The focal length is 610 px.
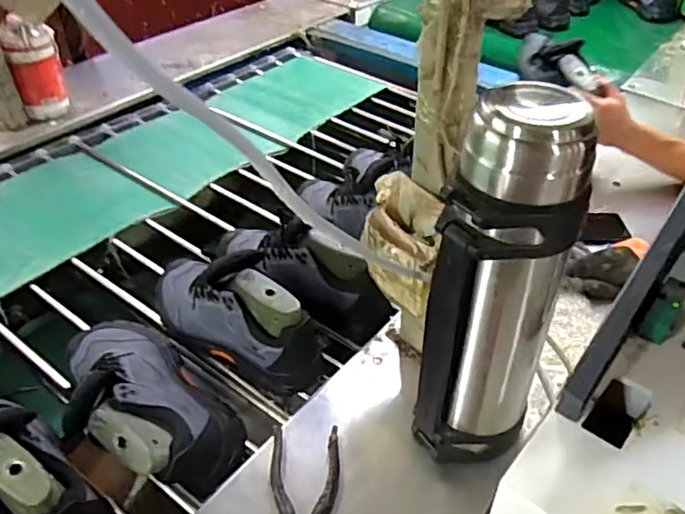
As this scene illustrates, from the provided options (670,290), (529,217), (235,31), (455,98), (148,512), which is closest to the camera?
(529,217)

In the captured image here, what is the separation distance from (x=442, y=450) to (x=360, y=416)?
11.2 cm

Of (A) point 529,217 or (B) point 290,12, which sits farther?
(B) point 290,12

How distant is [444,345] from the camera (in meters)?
0.574

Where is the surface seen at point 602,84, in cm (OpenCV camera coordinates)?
(48.8, -32.4, 111.9)

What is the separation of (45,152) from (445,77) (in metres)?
1.042

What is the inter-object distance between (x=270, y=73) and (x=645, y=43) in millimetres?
1249

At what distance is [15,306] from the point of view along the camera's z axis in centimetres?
143.3

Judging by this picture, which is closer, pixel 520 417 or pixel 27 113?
pixel 520 417

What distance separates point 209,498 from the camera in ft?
2.208

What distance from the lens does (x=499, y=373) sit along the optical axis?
2.021 ft

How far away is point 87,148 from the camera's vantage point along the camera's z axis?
4.458 ft

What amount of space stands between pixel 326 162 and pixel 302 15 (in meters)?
0.793

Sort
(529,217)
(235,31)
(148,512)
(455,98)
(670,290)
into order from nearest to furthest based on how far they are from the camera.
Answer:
(529,217)
(455,98)
(670,290)
(148,512)
(235,31)

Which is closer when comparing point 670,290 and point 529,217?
point 529,217

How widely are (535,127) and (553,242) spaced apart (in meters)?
0.101

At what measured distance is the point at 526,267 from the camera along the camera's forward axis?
53.3cm

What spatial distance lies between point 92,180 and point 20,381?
47.6 centimetres

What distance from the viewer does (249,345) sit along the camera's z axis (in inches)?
30.57

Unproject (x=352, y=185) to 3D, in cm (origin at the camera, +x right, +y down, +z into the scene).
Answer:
(1.8, -11.7, 99.7)

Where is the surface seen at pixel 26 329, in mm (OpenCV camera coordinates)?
(-724, 167, 1459)

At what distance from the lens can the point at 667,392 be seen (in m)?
0.569

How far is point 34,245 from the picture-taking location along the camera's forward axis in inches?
42.66
